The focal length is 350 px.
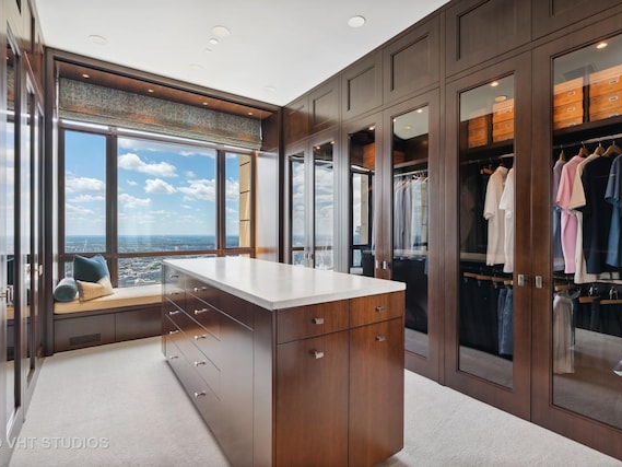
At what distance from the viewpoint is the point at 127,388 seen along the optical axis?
2.70 meters

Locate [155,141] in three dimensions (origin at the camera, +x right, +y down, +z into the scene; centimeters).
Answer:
(-216, -127, 475)

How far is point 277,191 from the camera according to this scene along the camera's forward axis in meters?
5.03

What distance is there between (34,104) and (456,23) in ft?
11.1

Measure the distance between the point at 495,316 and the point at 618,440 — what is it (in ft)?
2.91

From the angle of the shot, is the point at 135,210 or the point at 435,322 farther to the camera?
the point at 135,210

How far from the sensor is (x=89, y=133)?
424 cm

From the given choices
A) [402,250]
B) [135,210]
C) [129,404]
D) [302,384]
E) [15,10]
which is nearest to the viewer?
[302,384]

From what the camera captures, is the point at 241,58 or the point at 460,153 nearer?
the point at 460,153

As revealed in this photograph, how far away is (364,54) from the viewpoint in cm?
355

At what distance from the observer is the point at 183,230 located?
504 cm

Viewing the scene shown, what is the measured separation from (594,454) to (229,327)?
2.14m

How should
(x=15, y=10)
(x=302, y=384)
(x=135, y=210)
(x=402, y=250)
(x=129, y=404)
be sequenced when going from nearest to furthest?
(x=302, y=384) → (x=15, y=10) → (x=129, y=404) → (x=402, y=250) → (x=135, y=210)

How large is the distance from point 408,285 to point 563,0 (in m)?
2.28

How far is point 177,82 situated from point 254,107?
109cm

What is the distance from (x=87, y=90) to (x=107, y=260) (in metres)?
2.06

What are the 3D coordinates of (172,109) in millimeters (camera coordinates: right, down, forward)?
(-1842, -1636, 4539)

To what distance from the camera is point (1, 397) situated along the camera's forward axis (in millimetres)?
1667

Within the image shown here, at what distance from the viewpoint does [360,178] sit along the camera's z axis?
12.2ft

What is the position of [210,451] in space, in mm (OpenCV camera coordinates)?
(-572, 1235, 1949)

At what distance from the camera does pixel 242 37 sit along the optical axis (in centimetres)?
327

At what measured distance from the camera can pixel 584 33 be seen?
6.75 ft

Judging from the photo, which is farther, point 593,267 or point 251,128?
point 251,128
